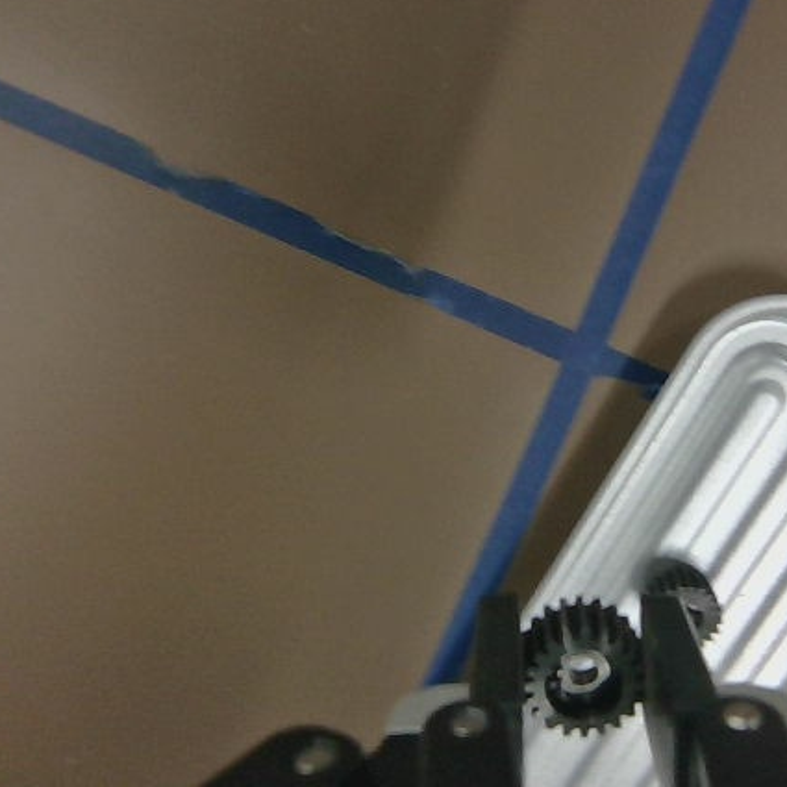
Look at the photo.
The estimated width of the gear @ 584,671 is 18 millimetres.
From the viewpoint of this photo, the gear @ 584,671 is 149 millimetres away.
